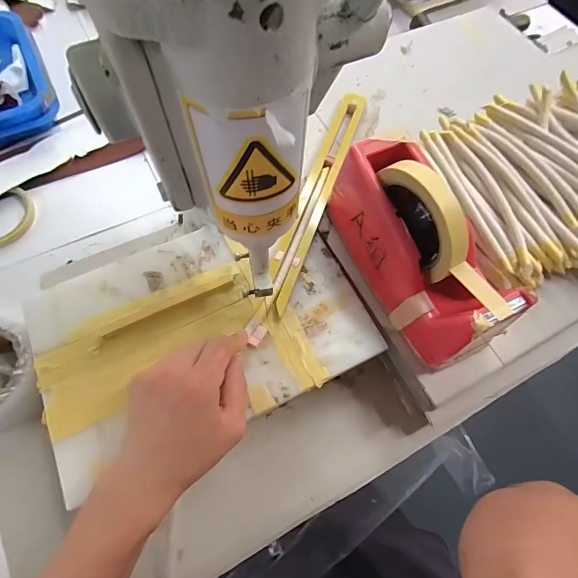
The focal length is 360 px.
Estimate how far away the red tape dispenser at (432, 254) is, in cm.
30.8
